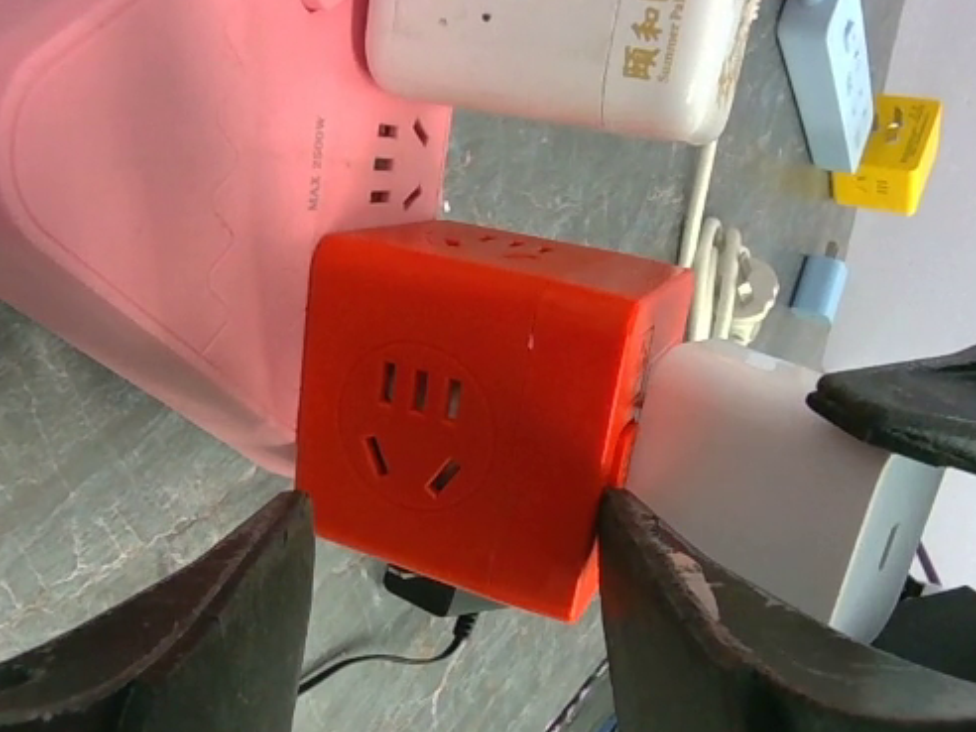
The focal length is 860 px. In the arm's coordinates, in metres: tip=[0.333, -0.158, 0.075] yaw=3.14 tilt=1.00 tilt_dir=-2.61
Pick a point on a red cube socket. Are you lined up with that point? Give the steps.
Red cube socket: pixel (492, 334)
Going straight down, the gripper lands at: (450, 504)
Error right in the picture ≈ 0.008 m
Error up in the picture ≈ 0.030 m
Picture right, in the arm's axes = (cos(yaw), sin(yaw)) = (cos(3.14), sin(3.14)) = (-1.000, 0.002)
Picture up, in the arm's axes = (-sin(yaw), cos(yaw)) = (-0.002, -1.000)
Move = error right * picture right + error up * picture up = 0.008 * (-1.000, 0.002) + 0.030 * (-0.002, -1.000) = (-0.008, -0.030) m
Goal = tip + move = (0.333, -0.158) + (-0.008, -0.030) = (0.325, -0.188) m
Distance to move = sqrt((-0.008)^2 + (-0.030)^2) = 0.031 m
Lined up (within 0.02 m)? 0.031 >= 0.02, so no
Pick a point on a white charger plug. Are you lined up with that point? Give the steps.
White charger plug: pixel (562, 22)
Going straight down, the gripper lands at: (450, 504)
Error right in the picture ≈ 0.024 m
Error up in the picture ≈ 0.077 m
Picture right, in the arm's axes = (cos(yaw), sin(yaw)) = (cos(3.14), sin(3.14)) = (-1.000, 0.002)
Picture up, in the arm's axes = (-sin(yaw), cos(yaw)) = (-0.002, -1.000)
Move = error right * picture right + error up * picture up = 0.024 * (-1.000, 0.002) + 0.077 * (-0.002, -1.000) = (-0.024, -0.077) m
Goal = tip + move = (0.333, -0.158) + (-0.024, -0.077) = (0.309, -0.235) m
Distance to move = sqrt((-0.024)^2 + (-0.077)^2) = 0.081 m
Lined up (within 0.02 m)? 0.081 >= 0.02, so no
